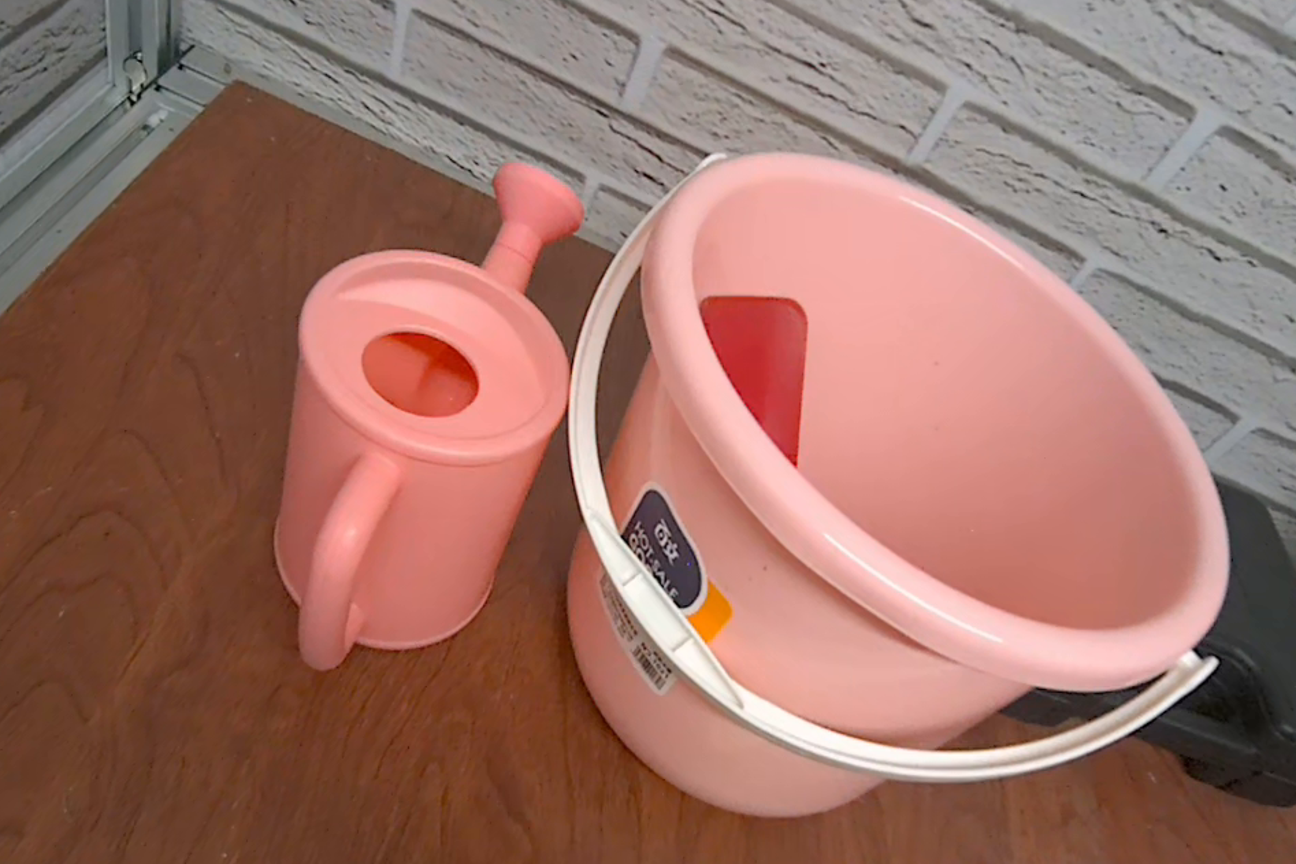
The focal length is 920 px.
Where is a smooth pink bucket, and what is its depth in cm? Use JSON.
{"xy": [984, 541], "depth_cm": 40.4}
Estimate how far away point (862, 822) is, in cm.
41.1
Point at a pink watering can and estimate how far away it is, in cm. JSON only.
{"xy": [429, 353], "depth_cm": 33.4}
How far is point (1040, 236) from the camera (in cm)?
58.7
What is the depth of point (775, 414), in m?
0.375
